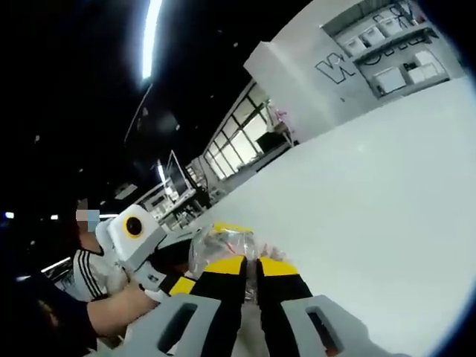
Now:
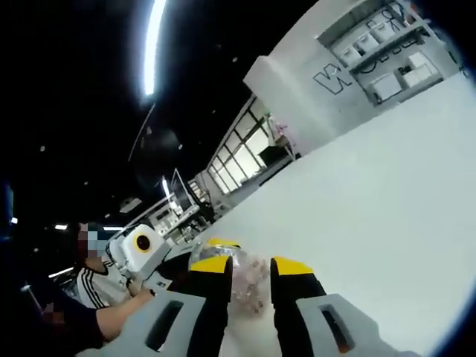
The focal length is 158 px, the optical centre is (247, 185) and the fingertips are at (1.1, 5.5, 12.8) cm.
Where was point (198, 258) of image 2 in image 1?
[202, 245]
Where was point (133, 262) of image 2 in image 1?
[121, 249]
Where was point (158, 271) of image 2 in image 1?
[149, 262]
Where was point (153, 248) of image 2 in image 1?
[145, 233]
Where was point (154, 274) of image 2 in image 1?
[145, 264]
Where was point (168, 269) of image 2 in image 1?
[160, 260]
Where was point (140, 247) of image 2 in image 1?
[130, 231]
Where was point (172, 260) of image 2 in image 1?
[167, 248]
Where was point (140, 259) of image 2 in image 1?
[130, 246]
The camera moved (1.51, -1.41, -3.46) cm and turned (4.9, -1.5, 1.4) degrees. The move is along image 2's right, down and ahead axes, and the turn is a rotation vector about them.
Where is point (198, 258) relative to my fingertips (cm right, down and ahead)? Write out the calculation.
In image 1: (202, 245)
Lens distortion: too large to triangulate
Estimated depth ≈ 14.6 cm
Right of the camera ≈ -5.1 cm
Down from the camera ≈ 7.6 cm
Offset = (right, down, depth) − fingertips = (-5.1, 7.6, 14.6) − (1.1, 5.5, 12.8) = (-6.2, 2.1, 1.8) cm
Between the fingers? no
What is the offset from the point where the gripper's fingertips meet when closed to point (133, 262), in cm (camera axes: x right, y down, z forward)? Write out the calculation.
In image 1: (121, 249)
Lens distortion: too large to triangulate
Estimated depth ≈ 14.0 cm
Right of the camera ≈ -14.2 cm
Down from the camera ≈ 9.5 cm
Offset = (right, down, depth) − fingertips = (-14.2, 9.5, 14.0) − (1.1, 5.5, 12.8) = (-15.3, 4.0, 1.2) cm
Between the fingers? no
